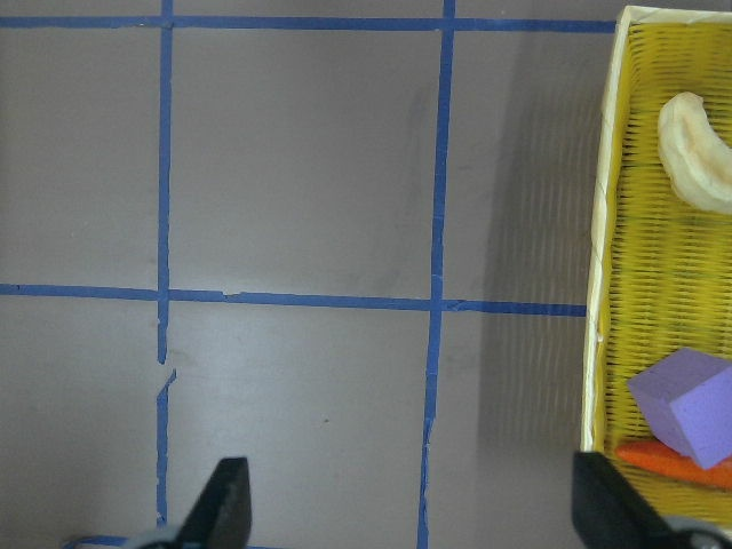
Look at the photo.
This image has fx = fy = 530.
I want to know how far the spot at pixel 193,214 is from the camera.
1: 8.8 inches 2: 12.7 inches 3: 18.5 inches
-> 3
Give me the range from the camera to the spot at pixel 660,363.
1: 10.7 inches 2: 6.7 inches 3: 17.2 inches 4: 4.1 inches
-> 3
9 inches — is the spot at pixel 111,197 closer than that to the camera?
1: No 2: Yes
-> 1
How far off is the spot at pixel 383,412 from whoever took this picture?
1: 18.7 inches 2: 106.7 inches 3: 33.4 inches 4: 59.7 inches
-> 1
